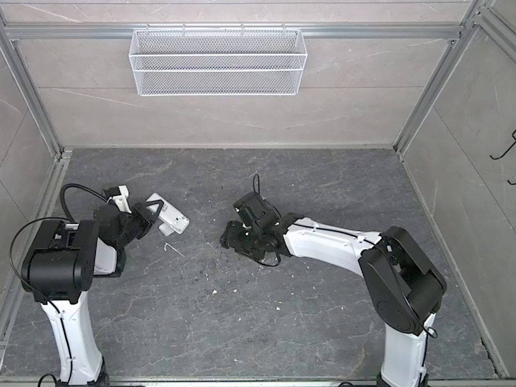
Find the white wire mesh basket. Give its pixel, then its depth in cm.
(262, 65), 90.2 cm
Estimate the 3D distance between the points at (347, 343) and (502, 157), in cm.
55.8
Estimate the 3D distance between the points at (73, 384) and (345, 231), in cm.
54.5
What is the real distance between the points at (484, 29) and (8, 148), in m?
1.25
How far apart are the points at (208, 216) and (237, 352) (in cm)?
37.7
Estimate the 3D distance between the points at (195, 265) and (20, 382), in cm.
46.9
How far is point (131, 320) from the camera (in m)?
0.87
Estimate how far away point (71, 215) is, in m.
0.82
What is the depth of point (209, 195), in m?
1.11
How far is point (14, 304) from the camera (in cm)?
90.9
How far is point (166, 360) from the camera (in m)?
0.81
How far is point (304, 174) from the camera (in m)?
1.16
